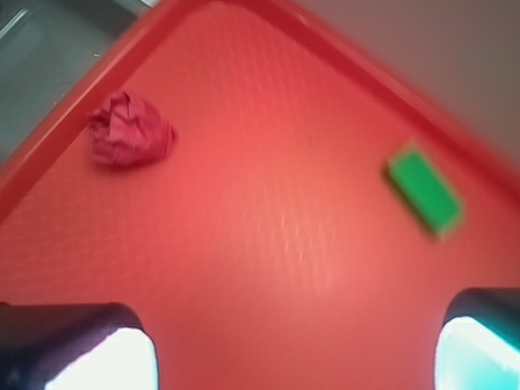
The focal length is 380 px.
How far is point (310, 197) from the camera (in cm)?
27.2
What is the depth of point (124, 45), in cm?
26.4
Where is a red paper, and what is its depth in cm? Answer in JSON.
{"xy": [130, 131], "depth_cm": 22.1}
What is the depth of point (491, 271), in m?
0.283
